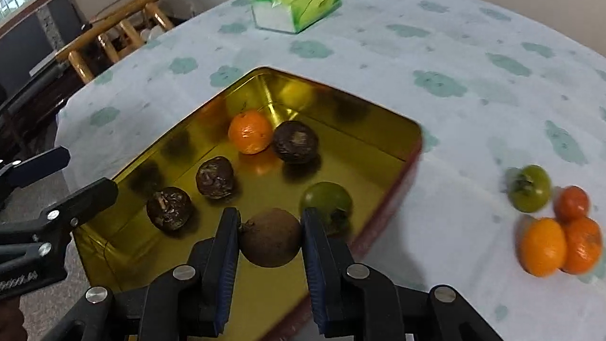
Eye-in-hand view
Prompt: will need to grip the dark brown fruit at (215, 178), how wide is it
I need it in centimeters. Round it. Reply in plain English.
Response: I'd say 3 cm.

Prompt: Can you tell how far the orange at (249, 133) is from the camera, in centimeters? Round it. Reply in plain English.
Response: 25 cm from the camera.

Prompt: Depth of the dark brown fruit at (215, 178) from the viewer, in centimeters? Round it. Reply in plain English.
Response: 23 cm, roughly.

